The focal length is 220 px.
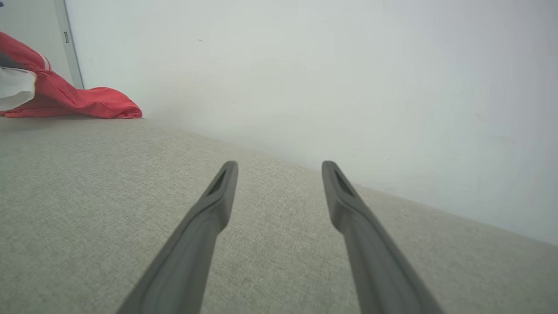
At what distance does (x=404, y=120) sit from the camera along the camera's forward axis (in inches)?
15.82

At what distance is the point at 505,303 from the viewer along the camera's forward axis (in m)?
0.139

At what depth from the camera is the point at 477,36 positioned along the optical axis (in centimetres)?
31.9

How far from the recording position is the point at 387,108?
0.408 metres

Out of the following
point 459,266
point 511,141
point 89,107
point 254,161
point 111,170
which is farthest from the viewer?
point 89,107

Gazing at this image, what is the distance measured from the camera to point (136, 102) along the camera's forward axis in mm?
728

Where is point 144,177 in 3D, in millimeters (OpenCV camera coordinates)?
(-146, 25, 232)

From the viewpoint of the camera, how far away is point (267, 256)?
6.18 inches

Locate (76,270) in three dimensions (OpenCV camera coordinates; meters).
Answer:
(-0.130, 0.075, 0.130)

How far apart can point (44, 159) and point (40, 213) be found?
0.390 feet

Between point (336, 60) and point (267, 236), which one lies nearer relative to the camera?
point (267, 236)

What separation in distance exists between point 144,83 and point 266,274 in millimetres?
752

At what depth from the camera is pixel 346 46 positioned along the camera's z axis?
0.401 m

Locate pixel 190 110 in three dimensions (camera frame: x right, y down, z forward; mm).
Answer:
(-256, -131, 627)

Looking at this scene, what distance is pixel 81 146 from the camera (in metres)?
0.284

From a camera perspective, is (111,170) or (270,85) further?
(270,85)

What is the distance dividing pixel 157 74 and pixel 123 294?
0.671m

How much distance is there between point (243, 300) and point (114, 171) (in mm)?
208

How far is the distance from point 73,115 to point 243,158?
37.7cm

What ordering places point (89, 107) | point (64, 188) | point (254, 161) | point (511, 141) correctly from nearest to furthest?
point (64, 188), point (254, 161), point (511, 141), point (89, 107)

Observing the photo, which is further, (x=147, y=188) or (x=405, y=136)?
(x=405, y=136)

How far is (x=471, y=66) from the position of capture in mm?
334

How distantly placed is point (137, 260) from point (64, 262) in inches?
1.84
